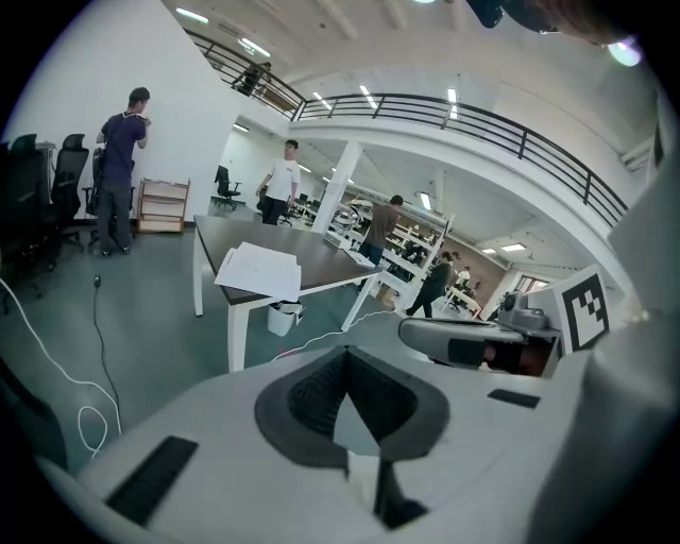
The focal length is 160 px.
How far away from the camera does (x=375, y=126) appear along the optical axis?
220.9cm

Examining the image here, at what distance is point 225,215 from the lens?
330.7 cm

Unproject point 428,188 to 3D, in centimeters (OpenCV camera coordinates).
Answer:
(227.2, -211.8, 365.5)

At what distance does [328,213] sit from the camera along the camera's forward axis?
298.6 centimetres

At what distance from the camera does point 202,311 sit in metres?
1.002

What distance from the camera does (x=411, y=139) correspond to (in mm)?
2008

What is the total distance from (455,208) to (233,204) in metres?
6.341

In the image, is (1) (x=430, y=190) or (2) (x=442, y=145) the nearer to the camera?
(2) (x=442, y=145)

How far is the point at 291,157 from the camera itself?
2.145m

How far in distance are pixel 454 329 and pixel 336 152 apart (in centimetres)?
550.8

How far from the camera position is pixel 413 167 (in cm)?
308.0

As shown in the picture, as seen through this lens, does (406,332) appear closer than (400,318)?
Yes

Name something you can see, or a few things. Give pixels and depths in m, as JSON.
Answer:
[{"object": "book", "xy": [261, 270], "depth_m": 0.505}, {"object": "waste bin", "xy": [282, 316], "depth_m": 1.132}]

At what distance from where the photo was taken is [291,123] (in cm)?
339.3

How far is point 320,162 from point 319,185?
1.003 meters

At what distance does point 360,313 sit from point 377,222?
49.74 inches

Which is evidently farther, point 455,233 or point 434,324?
point 455,233

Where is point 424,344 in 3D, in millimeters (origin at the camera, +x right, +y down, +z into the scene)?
(73, 67, 126)
